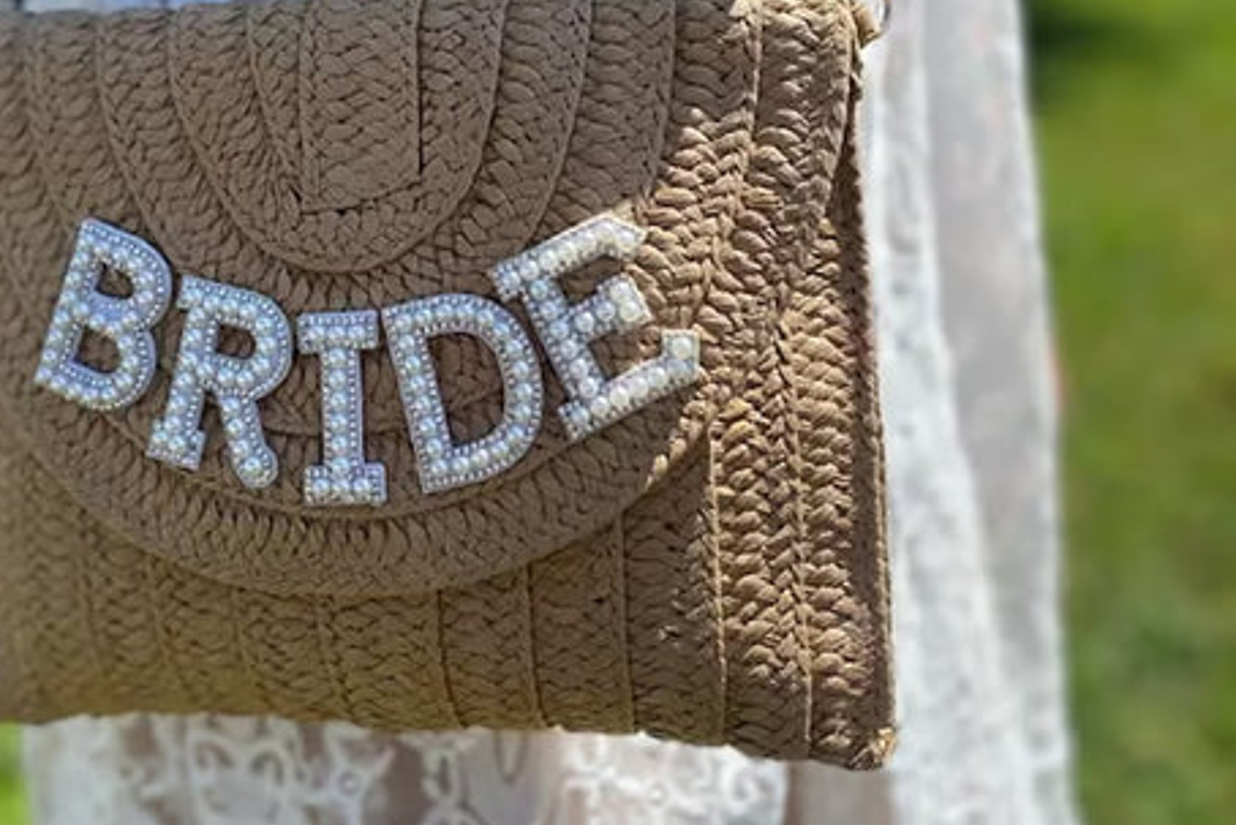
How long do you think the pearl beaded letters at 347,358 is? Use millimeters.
152 millimeters

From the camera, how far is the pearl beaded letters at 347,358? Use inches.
28.1 inches

